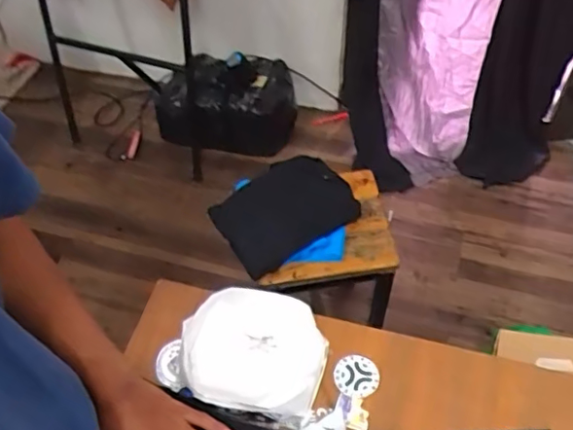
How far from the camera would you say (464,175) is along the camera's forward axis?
1.988 metres

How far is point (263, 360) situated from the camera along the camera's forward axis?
2.542 feet

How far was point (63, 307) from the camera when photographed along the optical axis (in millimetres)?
578

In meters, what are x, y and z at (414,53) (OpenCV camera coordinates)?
(0.421, -0.531, 1.836)

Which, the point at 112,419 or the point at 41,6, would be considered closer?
the point at 112,419

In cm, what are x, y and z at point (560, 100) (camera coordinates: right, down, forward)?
(106.1, -44.2, 216.7)

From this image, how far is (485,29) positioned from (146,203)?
4.269 feet

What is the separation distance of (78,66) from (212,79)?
667mm

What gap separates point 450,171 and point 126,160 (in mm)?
1213

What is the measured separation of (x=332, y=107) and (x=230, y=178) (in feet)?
1.577

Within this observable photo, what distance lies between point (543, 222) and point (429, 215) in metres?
0.392

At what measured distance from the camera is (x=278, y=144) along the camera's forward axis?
1.961 meters

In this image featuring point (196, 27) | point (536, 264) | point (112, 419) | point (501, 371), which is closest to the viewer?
point (112, 419)

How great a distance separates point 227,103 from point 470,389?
143.5 centimetres

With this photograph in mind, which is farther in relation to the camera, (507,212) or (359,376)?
(507,212)

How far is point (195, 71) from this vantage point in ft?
6.561

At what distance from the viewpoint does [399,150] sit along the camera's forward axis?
81.61 inches

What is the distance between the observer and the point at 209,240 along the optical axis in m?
1.839

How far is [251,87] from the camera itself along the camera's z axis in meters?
1.924

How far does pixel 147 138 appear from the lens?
220.8 cm

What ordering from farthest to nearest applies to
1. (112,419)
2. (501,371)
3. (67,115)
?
1. (67,115)
2. (501,371)
3. (112,419)

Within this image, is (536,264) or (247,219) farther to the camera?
(536,264)

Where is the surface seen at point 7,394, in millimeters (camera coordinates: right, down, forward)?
(-200, 129, 402)
